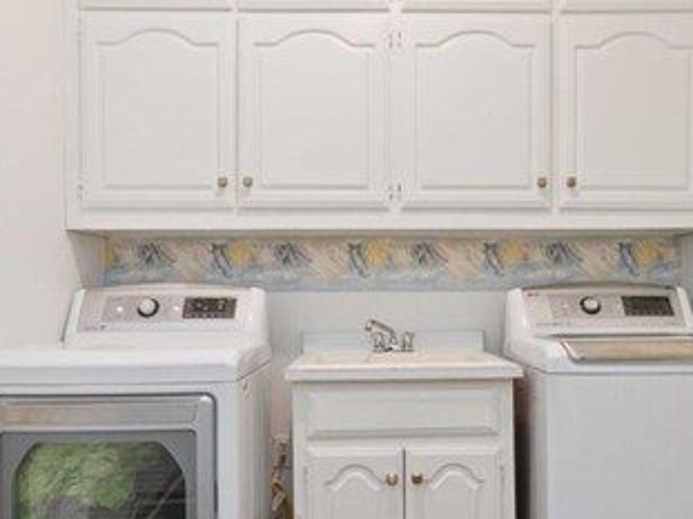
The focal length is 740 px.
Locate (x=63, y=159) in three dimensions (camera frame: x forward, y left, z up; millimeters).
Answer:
(2397, 894, 311)

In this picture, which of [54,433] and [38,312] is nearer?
[54,433]

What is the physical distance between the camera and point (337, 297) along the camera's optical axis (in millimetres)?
2692

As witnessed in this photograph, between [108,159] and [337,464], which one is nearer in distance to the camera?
[337,464]

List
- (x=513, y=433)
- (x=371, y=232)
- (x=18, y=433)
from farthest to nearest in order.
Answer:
(x=371, y=232) → (x=513, y=433) → (x=18, y=433)

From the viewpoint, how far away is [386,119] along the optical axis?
2.42 metres

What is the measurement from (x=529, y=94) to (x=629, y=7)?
16.3 inches

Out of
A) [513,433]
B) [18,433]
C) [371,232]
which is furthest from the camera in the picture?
[371,232]

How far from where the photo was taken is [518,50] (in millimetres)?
2429

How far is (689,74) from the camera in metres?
2.42

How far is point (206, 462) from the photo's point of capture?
1766mm

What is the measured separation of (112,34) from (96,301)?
856mm

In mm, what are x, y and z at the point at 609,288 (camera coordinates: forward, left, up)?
(2601, -928, -106)

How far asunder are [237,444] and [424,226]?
98cm

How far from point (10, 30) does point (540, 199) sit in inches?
64.0

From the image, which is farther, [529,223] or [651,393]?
[529,223]

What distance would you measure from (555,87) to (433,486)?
4.33 feet

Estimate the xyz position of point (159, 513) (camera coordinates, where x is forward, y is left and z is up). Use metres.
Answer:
(1.79, 0.46, -0.63)

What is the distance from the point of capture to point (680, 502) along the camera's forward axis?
1.84 m

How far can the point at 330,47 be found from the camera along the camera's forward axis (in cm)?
243

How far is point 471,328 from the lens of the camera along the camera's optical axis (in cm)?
268

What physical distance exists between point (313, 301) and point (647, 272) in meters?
1.23

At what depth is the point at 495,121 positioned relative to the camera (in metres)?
2.42
